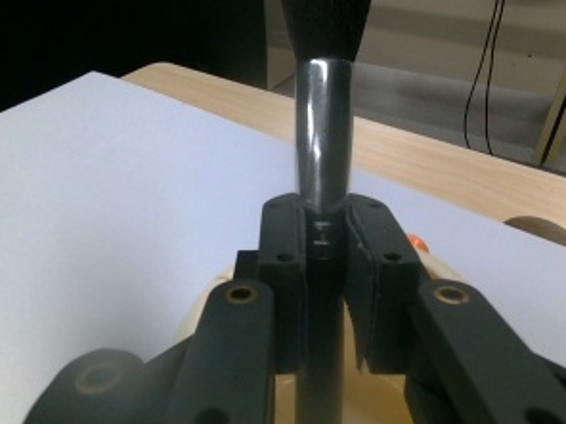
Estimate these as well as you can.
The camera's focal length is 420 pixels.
Okay, the point at (39,291) versus the point at (259,169): which one's closer to the camera?
The point at (39,291)
Which is at less depth: the point at (475,325) or the point at (148,310)?
The point at (475,325)
Is the point at (303,214) nearer to the point the photo was taken from than the point at (232,148)?
Yes
Camera-to-point at (262,274) range? Answer in cm.
7.4 centimeters
I'd like to know the distance between the point at (262,274) and the point at (148,310). Answer in cm.
19.9 centimeters
